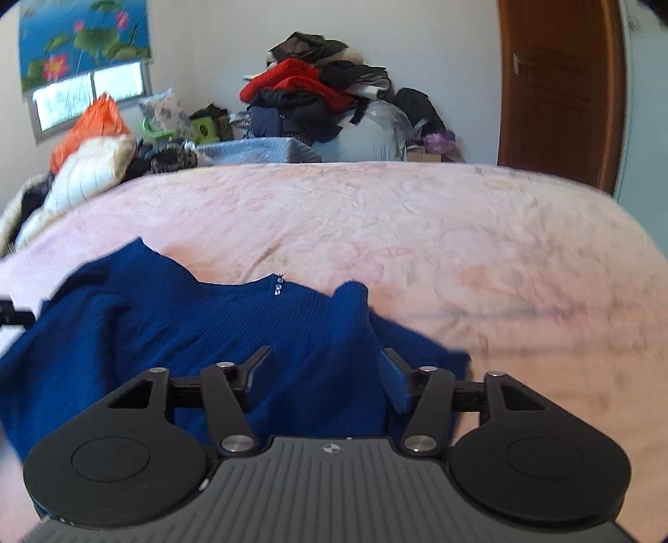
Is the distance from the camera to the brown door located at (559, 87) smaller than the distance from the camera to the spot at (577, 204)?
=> no
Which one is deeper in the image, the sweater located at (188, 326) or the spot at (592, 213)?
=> spot at (592, 213)
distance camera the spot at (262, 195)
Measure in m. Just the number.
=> 0.499
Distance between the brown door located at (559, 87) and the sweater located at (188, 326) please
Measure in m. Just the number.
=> 2.426
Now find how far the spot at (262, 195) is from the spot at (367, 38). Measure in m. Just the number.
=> 2.013
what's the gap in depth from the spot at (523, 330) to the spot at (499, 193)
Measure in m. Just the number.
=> 0.214
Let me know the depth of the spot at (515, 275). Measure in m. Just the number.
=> 0.263
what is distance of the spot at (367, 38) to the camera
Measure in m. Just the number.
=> 1.712
